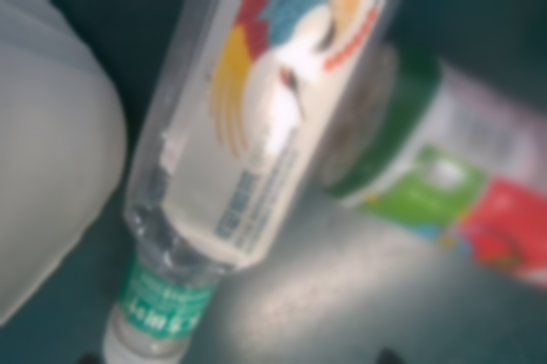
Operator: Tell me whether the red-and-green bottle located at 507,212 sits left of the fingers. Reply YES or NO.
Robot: NO
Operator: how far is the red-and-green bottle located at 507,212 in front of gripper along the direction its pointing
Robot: 36 millimetres
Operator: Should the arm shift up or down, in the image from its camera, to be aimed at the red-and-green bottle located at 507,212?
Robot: up
